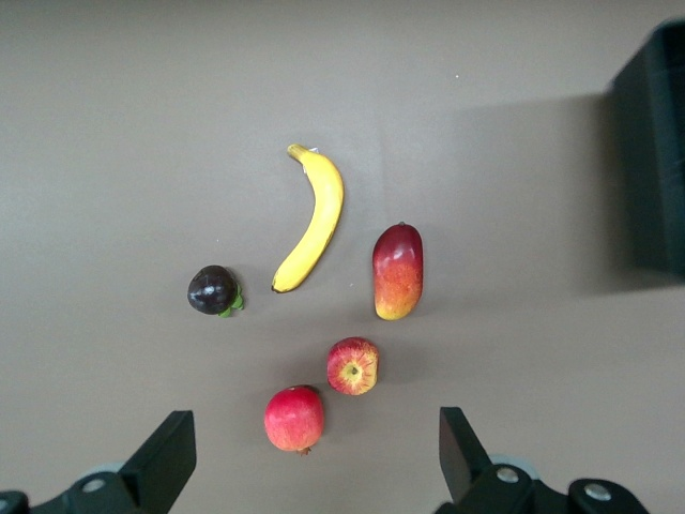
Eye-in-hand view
Operator: How far across, left or right, is the long curved yellow banana at x=316, y=221 from the jaws in cm? Answer in a sentence.
Robot: The left/right gap between the gripper fingers and the long curved yellow banana at x=316, y=221 measures 2.8 centimeters to the left.
Operator: how far away is the small red-yellow apple at x=352, y=365 from the camera in this shot
(Unit: cm) Answer in a sentence.
Robot: The z-distance from the camera to the small red-yellow apple at x=352, y=365 is 50.9 centimeters.
Operator: Should the hand be moved left or right to match up with the small red-yellow apple at x=352, y=365? Answer in a sentence.
Robot: To center on the small red-yellow apple at x=352, y=365, the arm must translate right.
Operator: In the wrist-mounted camera's frame, is an up or a down shift needed to point at the long curved yellow banana at x=316, y=221? Answer in a sentence.
Robot: In image space, the end effector points at the long curved yellow banana at x=316, y=221 after moving up.
Operator: How far ahead of the fingertips, along the approach axis, is the long curved yellow banana at x=316, y=221 in cm? Answer in a sentence.
Robot: The forward offset of the long curved yellow banana at x=316, y=221 from the gripper's fingertips along the gripper's pointing direction is 37.0 centimeters.
